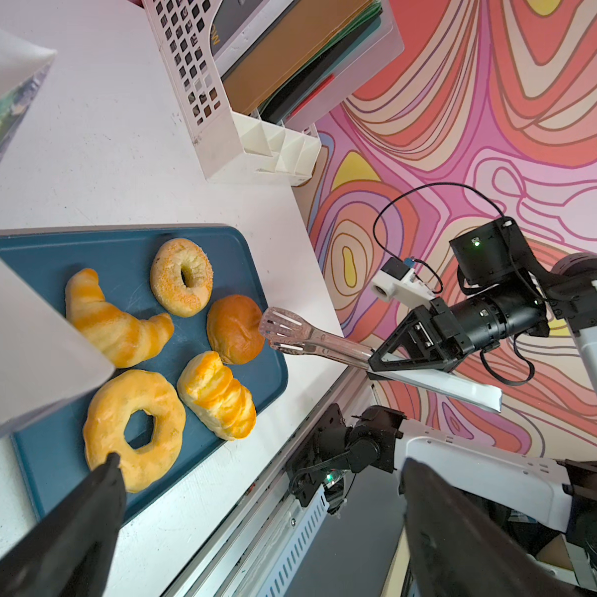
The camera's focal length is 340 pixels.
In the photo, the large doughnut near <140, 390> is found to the left of the gripper.
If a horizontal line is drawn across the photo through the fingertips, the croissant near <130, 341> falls above it.
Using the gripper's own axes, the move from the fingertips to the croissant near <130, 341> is 13 cm left, 10 cm down and 21 cm forward.
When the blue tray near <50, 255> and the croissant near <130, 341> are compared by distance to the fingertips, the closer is the croissant.
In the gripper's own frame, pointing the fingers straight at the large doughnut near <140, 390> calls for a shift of 12 cm left and 14 cm down.
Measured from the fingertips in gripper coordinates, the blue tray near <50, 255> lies 20 cm left, 3 cm down and 25 cm forward.
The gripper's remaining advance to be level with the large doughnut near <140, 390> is 19 cm.
